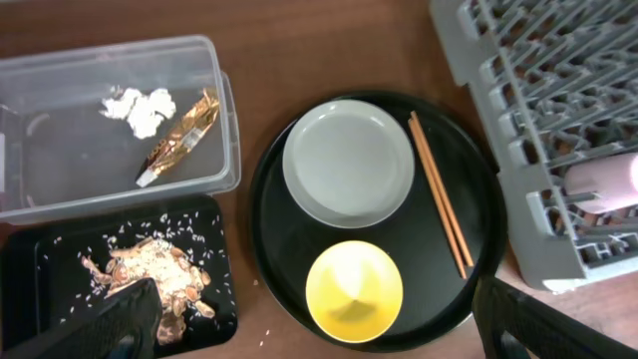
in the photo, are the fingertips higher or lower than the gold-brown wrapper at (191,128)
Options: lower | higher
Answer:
lower
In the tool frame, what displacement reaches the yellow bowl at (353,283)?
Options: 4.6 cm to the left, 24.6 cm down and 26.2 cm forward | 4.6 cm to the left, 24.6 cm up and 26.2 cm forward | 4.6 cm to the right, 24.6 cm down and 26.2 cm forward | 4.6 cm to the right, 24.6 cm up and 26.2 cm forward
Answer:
4.6 cm to the right, 24.6 cm down and 26.2 cm forward
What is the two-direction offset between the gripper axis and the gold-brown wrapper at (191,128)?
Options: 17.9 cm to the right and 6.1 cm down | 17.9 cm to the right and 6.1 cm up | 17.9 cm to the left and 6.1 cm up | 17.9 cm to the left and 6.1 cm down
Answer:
17.9 cm to the left and 6.1 cm down
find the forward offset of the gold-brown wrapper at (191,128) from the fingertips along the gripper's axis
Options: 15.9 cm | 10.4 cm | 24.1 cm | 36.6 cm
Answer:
36.6 cm
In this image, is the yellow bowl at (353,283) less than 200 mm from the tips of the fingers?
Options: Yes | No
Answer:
No
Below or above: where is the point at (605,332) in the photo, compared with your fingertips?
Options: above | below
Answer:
below
